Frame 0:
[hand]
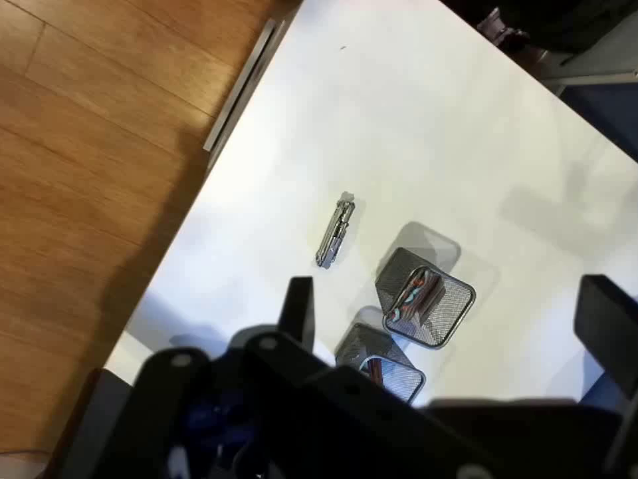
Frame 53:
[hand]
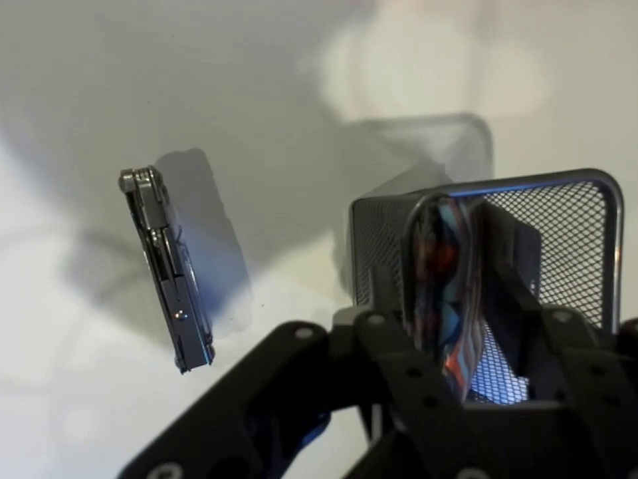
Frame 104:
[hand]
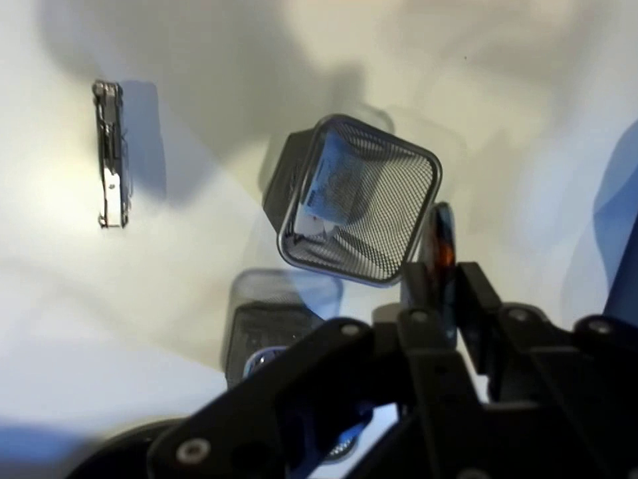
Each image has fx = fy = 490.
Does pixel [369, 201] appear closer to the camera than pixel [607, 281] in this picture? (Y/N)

Y

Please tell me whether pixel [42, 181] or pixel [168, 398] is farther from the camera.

pixel [168, 398]

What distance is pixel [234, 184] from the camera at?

393 millimeters

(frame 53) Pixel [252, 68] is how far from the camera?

243 millimeters

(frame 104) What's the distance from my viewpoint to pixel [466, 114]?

448 millimeters

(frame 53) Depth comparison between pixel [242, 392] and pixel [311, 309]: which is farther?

pixel [311, 309]

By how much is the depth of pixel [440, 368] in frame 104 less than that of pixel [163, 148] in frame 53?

143 millimeters

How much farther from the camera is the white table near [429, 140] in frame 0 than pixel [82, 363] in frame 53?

382 millimeters

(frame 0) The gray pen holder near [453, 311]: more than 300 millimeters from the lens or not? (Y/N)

Y

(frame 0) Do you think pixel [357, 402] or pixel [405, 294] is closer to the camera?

pixel [357, 402]

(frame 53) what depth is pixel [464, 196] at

172 millimeters

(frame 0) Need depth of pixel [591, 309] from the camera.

145 millimeters

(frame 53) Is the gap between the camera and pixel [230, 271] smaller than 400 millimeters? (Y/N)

Y

